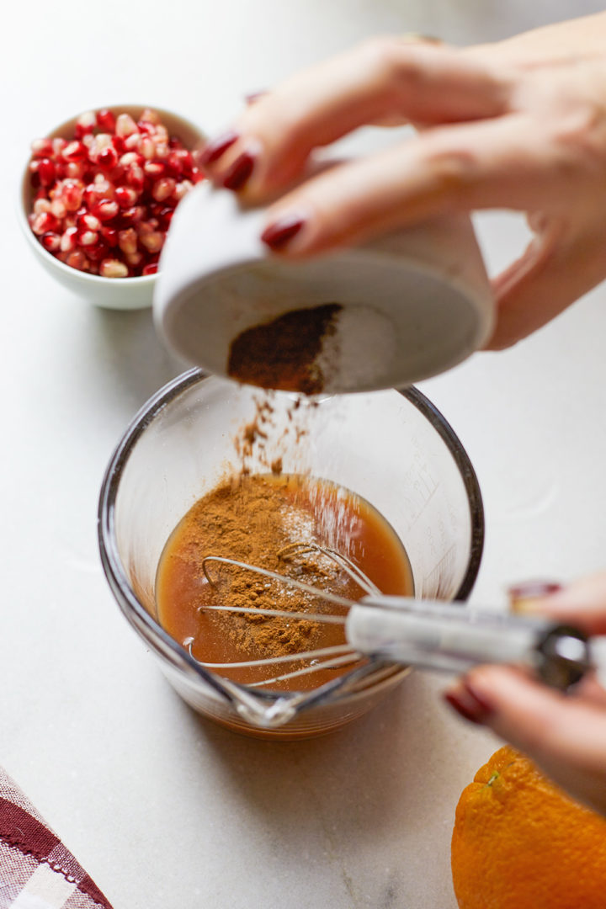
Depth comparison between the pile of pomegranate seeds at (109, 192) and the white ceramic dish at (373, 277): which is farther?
the pile of pomegranate seeds

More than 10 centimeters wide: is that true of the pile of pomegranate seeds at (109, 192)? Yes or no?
no

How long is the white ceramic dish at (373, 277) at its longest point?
approx. 3.1 inches

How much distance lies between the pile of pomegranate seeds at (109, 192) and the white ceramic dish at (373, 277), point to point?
approx. 6.0 inches

